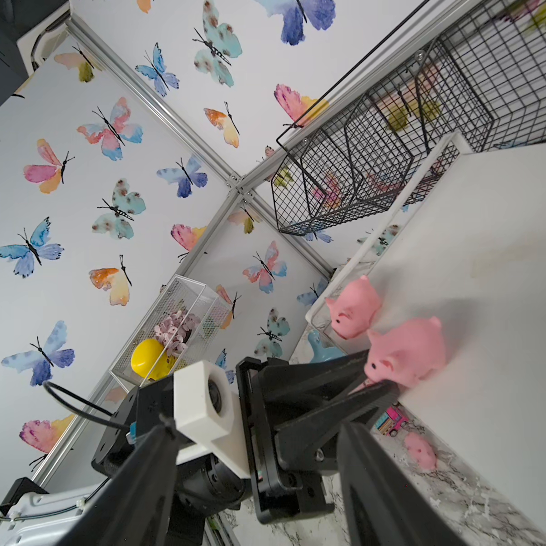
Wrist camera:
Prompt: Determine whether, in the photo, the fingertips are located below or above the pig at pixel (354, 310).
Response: below

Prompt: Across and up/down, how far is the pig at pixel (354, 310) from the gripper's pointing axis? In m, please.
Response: right: 0.081 and down: 0.044

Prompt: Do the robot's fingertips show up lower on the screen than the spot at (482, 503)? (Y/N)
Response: N

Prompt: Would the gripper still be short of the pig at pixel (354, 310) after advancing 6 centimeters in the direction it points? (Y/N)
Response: Y

